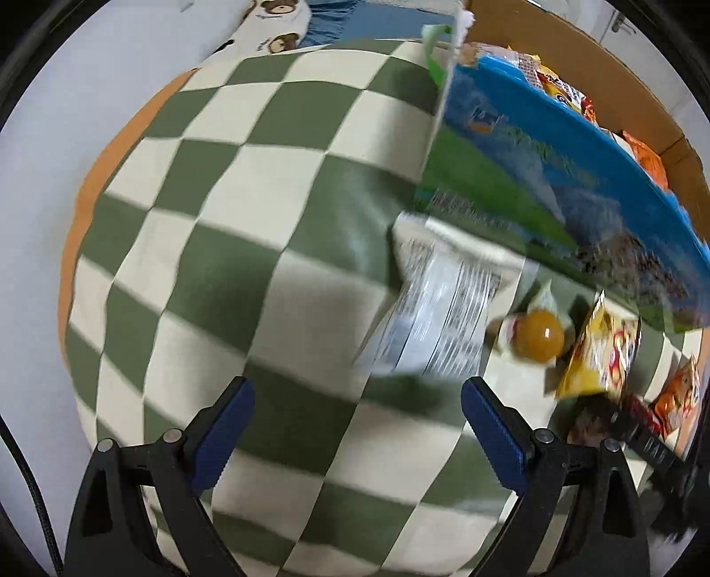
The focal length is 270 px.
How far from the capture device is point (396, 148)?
0.173 meters

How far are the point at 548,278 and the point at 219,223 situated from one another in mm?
247

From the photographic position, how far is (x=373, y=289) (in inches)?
6.62

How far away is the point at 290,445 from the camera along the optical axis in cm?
17.0

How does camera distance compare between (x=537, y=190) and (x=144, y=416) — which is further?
(x=144, y=416)

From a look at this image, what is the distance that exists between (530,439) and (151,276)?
0.862ft

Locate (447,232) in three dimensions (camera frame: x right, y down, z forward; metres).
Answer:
(0.059, -0.043, 0.165)

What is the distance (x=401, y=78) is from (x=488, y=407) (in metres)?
0.255

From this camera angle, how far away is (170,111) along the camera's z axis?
202 millimetres

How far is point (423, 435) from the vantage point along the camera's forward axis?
166 mm

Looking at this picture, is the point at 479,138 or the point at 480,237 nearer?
the point at 479,138

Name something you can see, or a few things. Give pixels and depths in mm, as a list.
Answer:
- white printed packet (435, 320): 147 mm
- green-and-cream checked cloth (231, 249): 177 mm

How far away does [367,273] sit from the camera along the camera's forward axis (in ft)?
0.554

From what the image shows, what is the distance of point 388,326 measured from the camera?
154 mm

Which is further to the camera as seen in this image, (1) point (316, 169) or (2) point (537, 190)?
(1) point (316, 169)

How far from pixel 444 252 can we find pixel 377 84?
162 millimetres

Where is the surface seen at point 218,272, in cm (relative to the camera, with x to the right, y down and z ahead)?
(-9.7, -1.9, 17.6)

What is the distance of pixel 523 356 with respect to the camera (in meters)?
0.158
